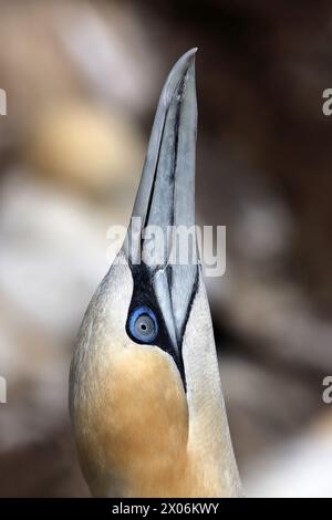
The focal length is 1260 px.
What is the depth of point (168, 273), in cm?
56.8
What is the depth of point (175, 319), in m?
0.571
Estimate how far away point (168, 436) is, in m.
0.556
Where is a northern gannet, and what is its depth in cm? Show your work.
Position in the image: (153, 341)
Edges: (146, 494), (183, 55)
Size in pixels = √((183 − 146)² + (494 − 55)²) = 441 px
Actual size ≈ 19.5 cm
Distance from the camera = focal length × actual size / size in pixels = 1260 × 19.5 / 441 = 55.7 cm
